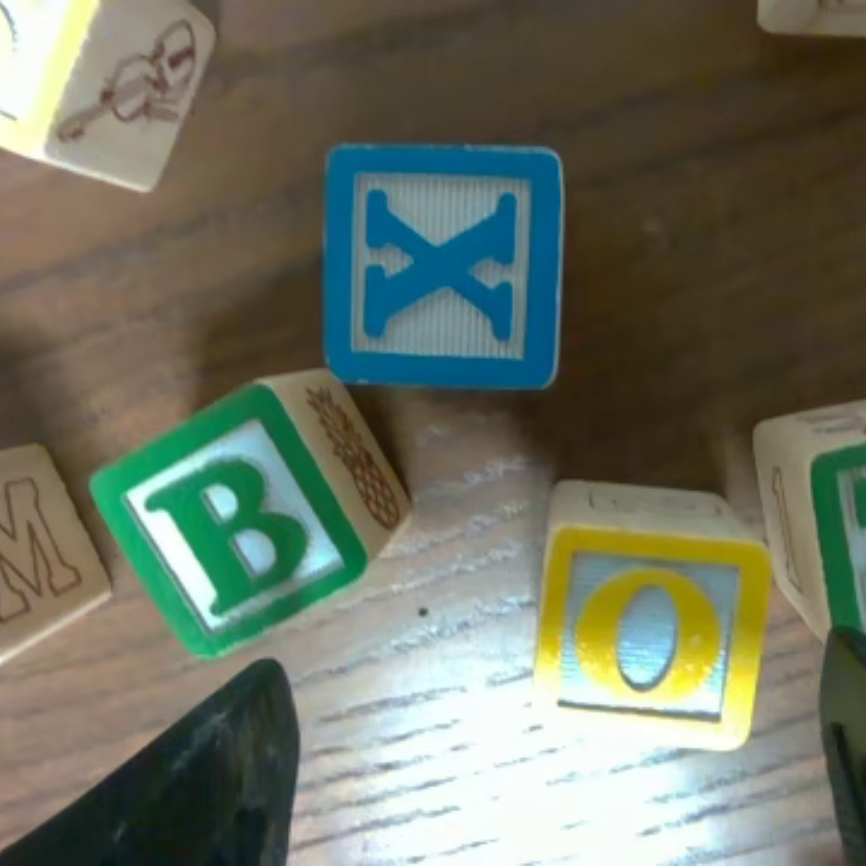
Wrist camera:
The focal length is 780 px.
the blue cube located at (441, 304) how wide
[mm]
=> Probably around 30 mm.
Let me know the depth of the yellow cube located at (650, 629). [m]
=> About 0.104 m.
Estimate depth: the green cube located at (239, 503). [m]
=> 0.105 m from the camera.
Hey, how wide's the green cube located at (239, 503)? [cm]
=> Best guess: 3.8 cm.
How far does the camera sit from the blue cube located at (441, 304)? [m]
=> Estimated at 0.100 m.
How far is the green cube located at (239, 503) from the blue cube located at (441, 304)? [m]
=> It comes to 0.038 m.
